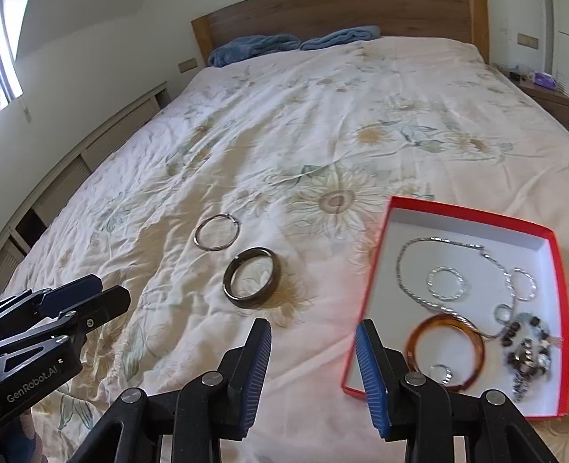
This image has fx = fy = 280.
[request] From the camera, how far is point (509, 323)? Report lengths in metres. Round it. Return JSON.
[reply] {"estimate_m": 0.19}
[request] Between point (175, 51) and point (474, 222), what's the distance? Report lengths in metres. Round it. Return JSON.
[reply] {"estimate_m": 2.25}
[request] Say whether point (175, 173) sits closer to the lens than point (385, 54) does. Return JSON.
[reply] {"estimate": true}
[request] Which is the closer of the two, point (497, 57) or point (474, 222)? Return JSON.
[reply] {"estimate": "point (474, 222)"}
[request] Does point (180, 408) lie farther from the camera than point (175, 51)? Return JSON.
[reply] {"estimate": false}
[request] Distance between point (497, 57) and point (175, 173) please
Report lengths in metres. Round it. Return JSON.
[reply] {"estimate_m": 1.88}
